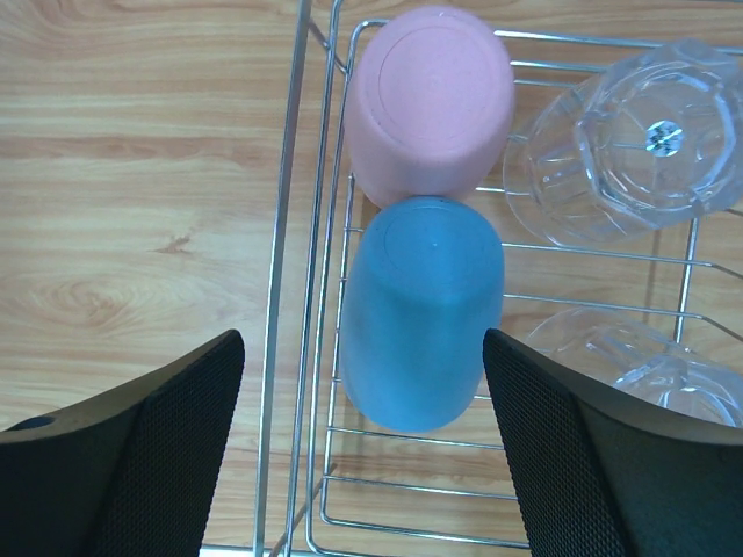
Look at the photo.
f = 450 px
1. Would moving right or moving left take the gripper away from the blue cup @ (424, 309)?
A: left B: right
A: left
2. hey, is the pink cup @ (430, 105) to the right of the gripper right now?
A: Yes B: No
A: Yes
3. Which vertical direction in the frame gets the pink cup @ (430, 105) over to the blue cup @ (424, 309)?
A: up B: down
B: down
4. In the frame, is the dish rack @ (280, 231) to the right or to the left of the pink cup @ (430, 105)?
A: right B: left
B: left
